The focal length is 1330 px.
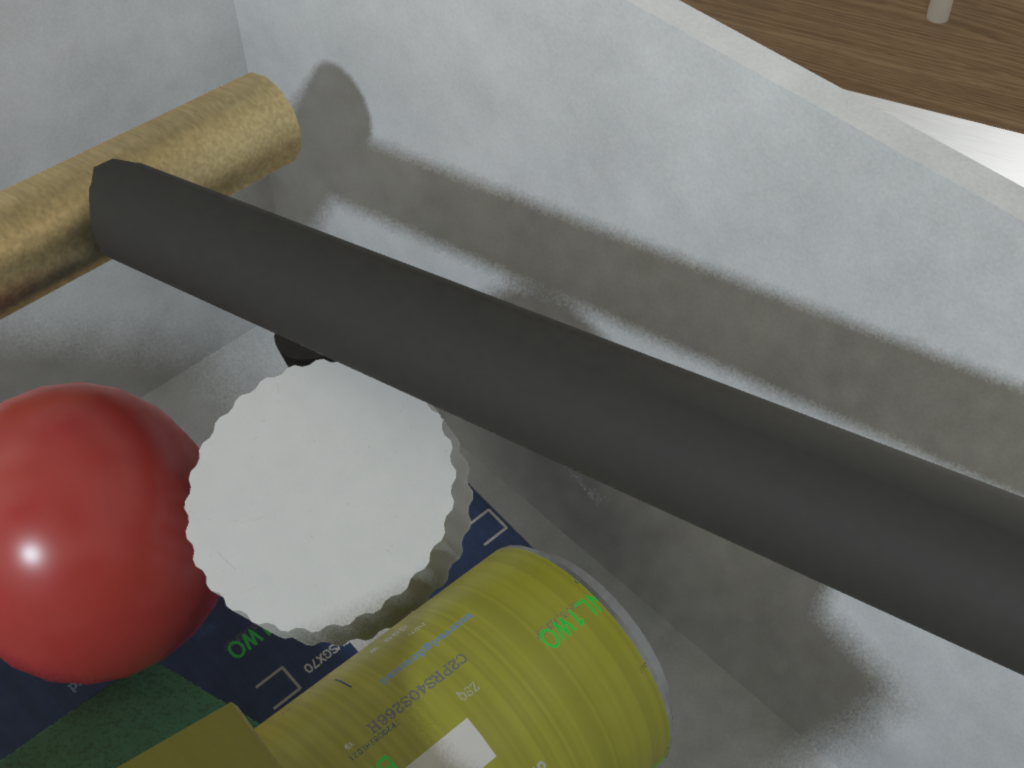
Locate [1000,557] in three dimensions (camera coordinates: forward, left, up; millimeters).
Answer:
(192, -71, -25)

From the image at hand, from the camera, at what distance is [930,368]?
10.87 inches

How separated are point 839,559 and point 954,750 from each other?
169 mm

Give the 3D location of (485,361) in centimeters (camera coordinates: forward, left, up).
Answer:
(24.7, 0.5, 0.4)

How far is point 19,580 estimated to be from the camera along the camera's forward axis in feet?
0.901

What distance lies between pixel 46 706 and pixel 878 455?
22.8 cm

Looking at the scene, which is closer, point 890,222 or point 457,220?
point 890,222

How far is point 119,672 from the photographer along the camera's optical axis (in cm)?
29.6

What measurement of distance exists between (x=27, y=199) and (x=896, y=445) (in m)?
0.209

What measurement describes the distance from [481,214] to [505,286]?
0.024m

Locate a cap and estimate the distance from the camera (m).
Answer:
(328, 504), 0.277 m

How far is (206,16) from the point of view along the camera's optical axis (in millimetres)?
423

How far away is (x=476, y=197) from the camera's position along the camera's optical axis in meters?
0.379

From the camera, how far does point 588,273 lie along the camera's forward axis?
356mm

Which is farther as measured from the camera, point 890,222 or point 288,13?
point 288,13

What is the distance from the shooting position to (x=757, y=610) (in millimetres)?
385

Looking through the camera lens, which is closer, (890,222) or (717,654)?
(890,222)

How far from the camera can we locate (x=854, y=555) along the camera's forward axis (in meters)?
0.204
